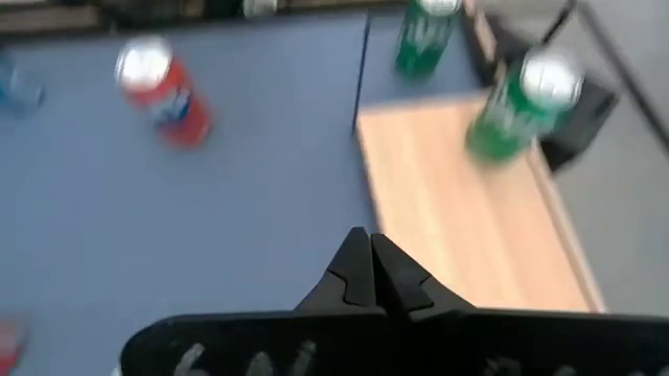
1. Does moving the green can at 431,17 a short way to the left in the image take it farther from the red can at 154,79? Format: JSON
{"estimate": "no"}
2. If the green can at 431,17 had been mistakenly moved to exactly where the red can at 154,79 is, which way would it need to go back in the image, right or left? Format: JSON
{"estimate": "right"}
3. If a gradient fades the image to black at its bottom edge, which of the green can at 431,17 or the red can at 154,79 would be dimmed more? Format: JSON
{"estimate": "the red can"}
